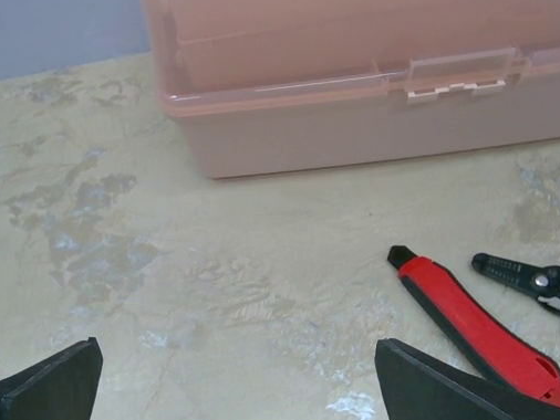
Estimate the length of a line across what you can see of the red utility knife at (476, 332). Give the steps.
True size: about 3.2 cm
Opposite edges: (460, 351), (490, 316)
Apparent size = sqrt((490 - 460)^2 + (351 - 316)^2) = 46 px
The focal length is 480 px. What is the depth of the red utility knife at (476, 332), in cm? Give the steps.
Distance = focal length * true size / apparent size = 480 * 3.2 / 46 = 33.4 cm
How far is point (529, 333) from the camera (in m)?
0.35
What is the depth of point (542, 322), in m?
0.35
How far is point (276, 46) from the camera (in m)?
0.33
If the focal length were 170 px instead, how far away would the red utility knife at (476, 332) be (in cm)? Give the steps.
Distance = focal length * true size / apparent size = 170 * 3.2 / 46 = 11.8 cm
